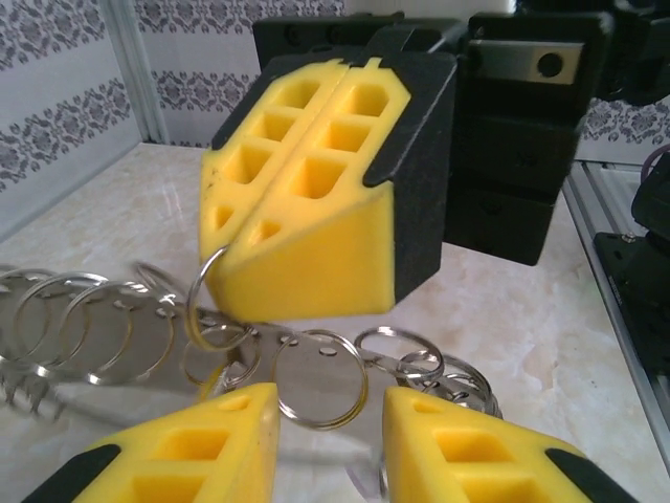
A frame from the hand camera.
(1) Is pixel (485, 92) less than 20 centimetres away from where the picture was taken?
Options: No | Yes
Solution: Yes
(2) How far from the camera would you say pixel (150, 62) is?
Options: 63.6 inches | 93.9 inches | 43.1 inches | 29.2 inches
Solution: 29.2 inches
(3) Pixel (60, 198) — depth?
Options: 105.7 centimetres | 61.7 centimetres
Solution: 61.7 centimetres
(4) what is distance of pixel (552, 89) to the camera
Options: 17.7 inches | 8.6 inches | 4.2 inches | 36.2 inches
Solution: 4.2 inches
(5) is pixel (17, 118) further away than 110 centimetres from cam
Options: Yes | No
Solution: No
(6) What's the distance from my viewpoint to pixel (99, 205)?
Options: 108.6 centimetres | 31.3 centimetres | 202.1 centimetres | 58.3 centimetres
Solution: 58.3 centimetres
